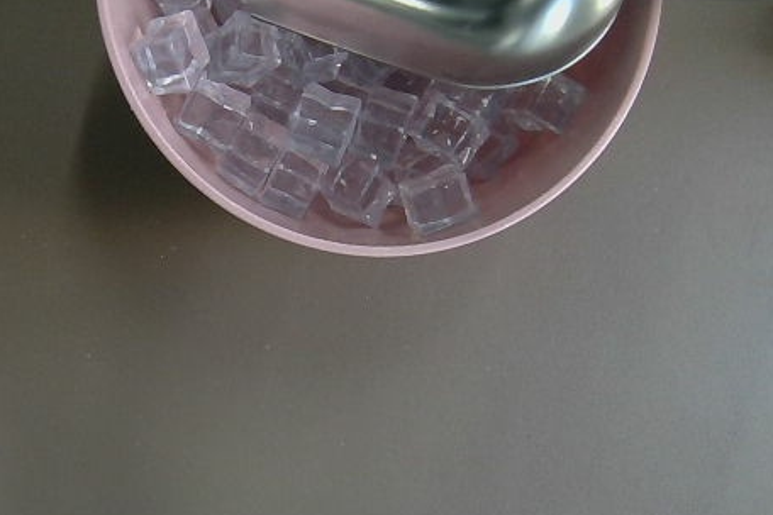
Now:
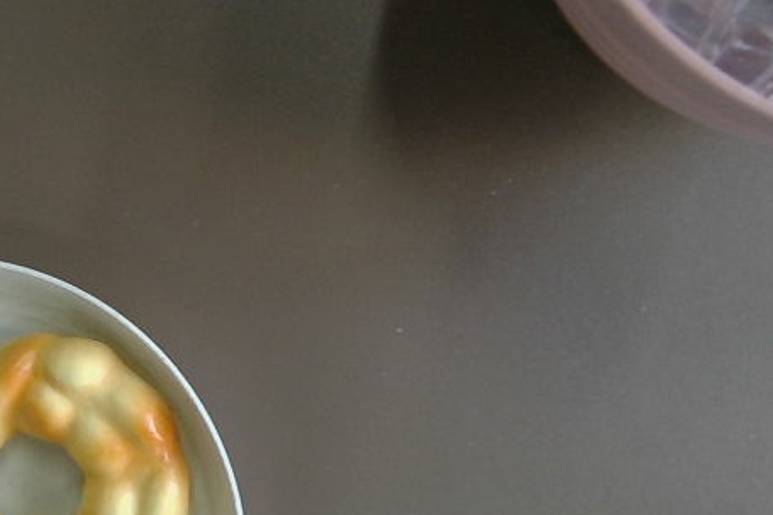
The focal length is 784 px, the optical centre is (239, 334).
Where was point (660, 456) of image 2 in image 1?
[276, 457]
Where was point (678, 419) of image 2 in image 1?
[290, 430]
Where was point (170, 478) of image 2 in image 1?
out of view
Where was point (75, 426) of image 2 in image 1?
out of view
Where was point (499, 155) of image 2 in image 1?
[165, 229]
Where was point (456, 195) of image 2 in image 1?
[133, 257]
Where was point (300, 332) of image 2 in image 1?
[13, 354]
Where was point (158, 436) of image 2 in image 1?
out of view
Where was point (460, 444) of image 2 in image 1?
[130, 444]
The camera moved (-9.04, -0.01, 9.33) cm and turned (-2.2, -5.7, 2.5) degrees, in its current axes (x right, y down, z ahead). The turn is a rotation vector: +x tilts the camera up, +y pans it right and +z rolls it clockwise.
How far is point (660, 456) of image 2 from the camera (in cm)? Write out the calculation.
Match in image 1: (276, 457)
Lens distortion: small
Corrected for the turn = (276, 457) rotated by (2.2, 5.7, -2.5) degrees = (359, 424)
Shift in x = 359 - 660 = -301 px
Pixels from centre = 359 - 239 = 120 px
Depth = (focal length × move right - pixels from centre × move ahead) / shift = (784 × (-9.04) - 120 × 9.33) / (-301) = (-7087.36 - 1119.6) / (-301) = -8206.96 / (-301) = 27.3 cm
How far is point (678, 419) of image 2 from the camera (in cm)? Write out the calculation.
Match in image 1: (290, 430)
Lens distortion: small
Corrected for the turn = (290, 430) rotated by (2.2, 5.7, -2.5) degrees = (372, 396)
Shift in x = 372 - 678 = -306 px
Pixels from centre = 372 - 239 = 133 px
Depth = (focal length × move right - pixels from centre × move ahead) / shift = (784 × (-9.04) - 133 × 9.33) / (-306) = (-7087.36 - 1240.89) / (-306) = -8328.25 / (-306) = 27.2 cm
